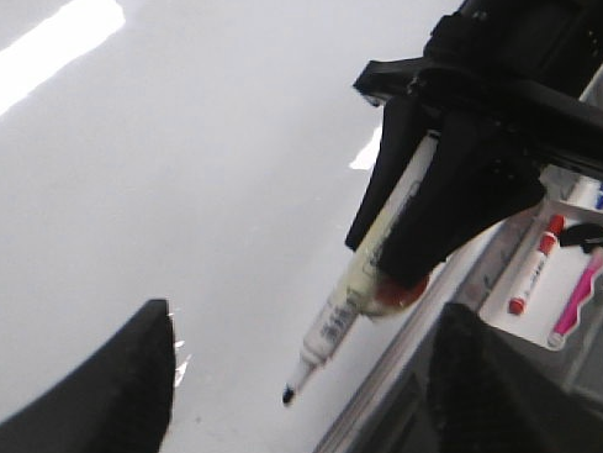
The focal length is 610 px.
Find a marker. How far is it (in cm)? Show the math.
Pixel: (361, 280)
Opposite edges: (349, 265), (397, 294)
Apparent size = √((397 - 349)² + (294 - 265)²) = 56 px
Physical size ≈ 2.2 cm
Distance = focal length · physical size / apparent size = 610 · 2.2 / 56 = 24.0 cm
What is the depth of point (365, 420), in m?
0.40
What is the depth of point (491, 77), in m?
0.23
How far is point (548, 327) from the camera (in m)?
0.59
